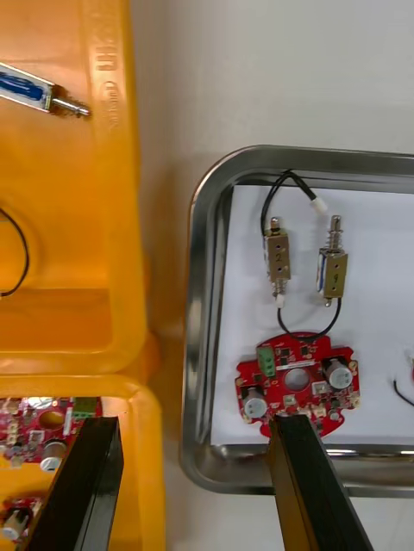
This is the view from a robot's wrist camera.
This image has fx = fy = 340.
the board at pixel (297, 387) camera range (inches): 10
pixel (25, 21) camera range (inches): 7
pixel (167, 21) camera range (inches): 7
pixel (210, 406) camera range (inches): 10
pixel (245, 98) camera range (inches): 8
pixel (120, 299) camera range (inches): 6
